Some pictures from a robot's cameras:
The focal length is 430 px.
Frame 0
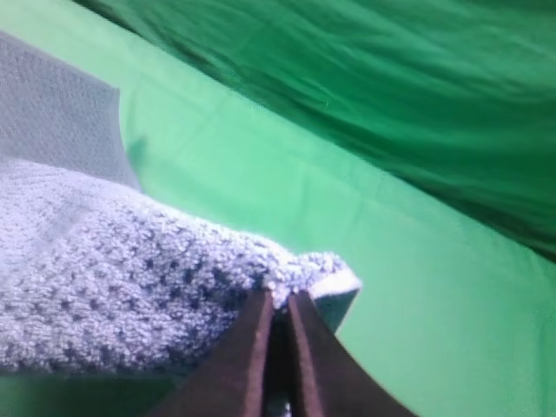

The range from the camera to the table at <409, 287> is 18.8 in.
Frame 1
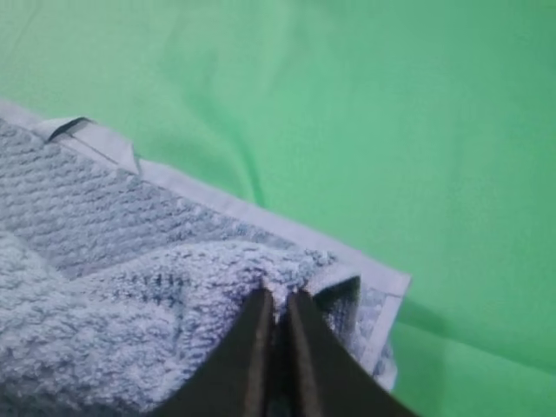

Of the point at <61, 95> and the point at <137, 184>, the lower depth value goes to the point at <137, 184>.
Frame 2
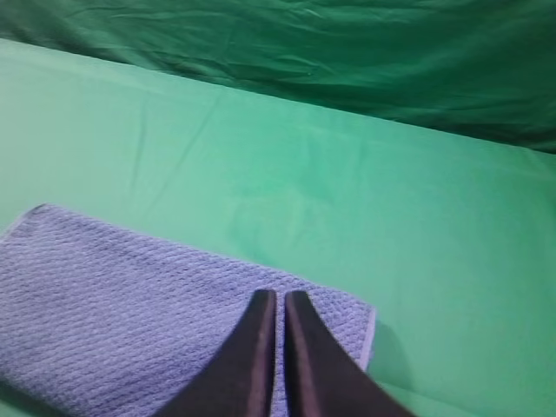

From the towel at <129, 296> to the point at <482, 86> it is 19.3 in.
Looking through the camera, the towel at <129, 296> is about 16.8 in away.
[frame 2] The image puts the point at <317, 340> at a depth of 3.5 in.
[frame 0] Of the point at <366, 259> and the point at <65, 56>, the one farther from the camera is the point at <65, 56>.
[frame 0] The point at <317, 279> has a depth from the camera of 4.9 in.
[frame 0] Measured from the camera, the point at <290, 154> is 21.5 in away.
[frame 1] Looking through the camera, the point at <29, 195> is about 9.1 in away.
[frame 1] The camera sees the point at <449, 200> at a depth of 10.1 in.
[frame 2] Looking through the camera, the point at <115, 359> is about 15.2 in away.
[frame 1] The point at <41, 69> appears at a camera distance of 11.6 in.
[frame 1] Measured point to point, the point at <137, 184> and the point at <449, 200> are 7.1 in apart.
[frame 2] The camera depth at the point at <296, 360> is 3.4 in.
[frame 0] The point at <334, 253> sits 19.1 in from the camera.
